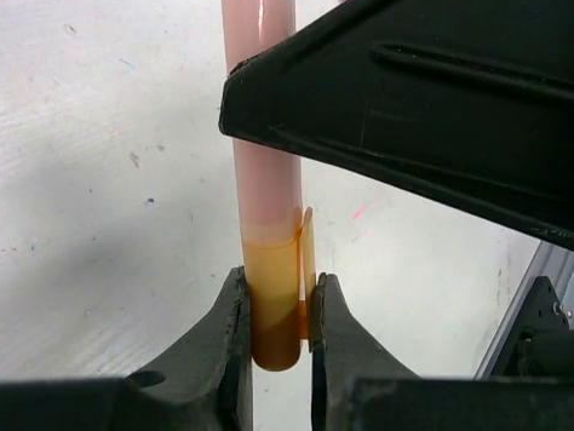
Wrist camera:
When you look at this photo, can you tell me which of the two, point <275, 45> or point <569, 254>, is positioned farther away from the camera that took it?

Point <569, 254>

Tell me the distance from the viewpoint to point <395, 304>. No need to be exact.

Roughly 0.33 m

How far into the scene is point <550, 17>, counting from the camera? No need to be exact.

Roughly 0.08 m

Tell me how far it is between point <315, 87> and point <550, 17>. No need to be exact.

Roughly 0.04 m

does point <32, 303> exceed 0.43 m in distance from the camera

No

